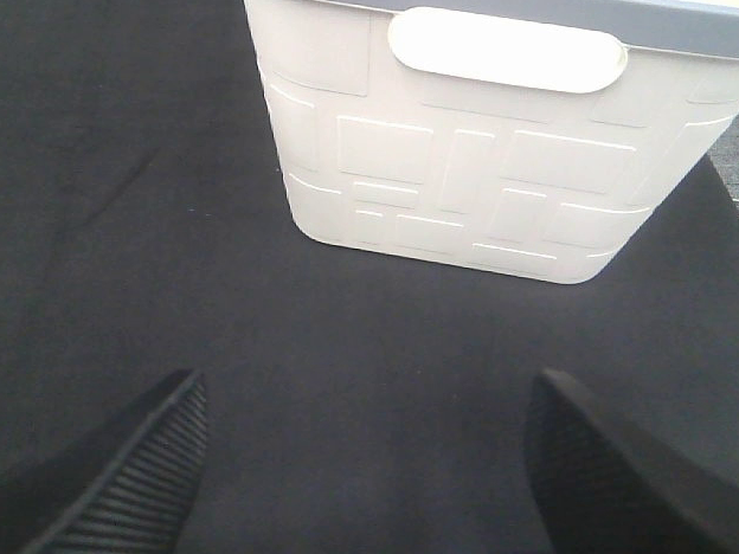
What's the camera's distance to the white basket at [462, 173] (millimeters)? 302 millimeters.
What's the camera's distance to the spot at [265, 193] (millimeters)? 418 millimeters.
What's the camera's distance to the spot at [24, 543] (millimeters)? 62 millimeters.
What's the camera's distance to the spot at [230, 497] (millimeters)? 308 millimeters.
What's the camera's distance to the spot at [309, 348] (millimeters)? 354 millimeters.
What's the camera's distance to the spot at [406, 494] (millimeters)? 312 millimeters.
